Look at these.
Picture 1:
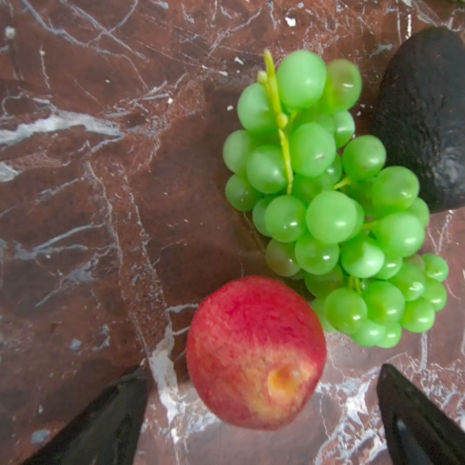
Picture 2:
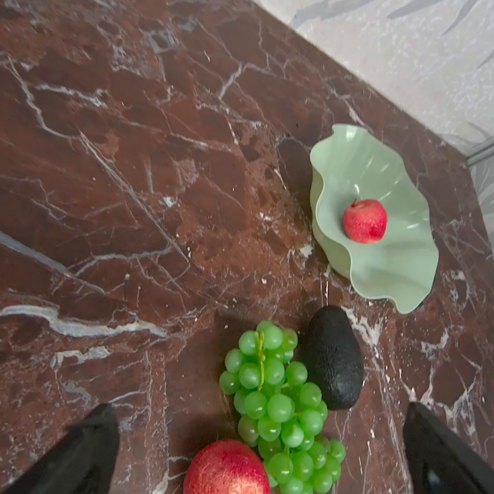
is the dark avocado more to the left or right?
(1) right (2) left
(1) right

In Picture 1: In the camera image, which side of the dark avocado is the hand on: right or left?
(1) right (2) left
(2) left

